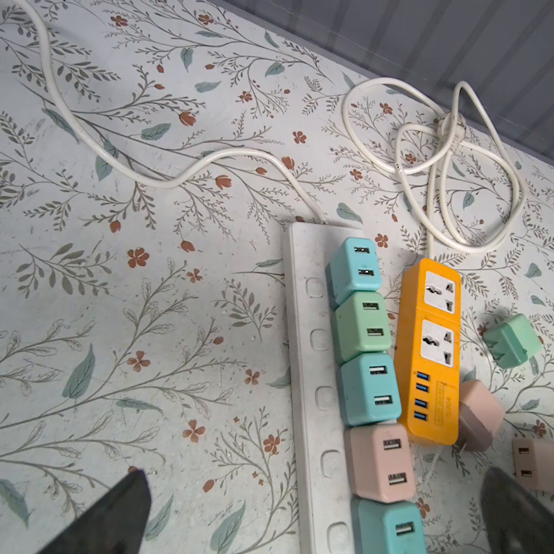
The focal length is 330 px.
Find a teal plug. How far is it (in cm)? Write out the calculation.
Location: (514, 343)
Edge pixels: (492, 354), (534, 330)
Size in pixels = √((534 − 492)² + (354 − 330)²) = 48 px
True size ≈ 5.0 cm
Depth = focal length × true size / size in pixels = 330 × 5.0 / 48 = 34.4 cm
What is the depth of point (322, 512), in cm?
22.4
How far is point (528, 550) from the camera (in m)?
0.074
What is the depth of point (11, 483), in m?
0.200
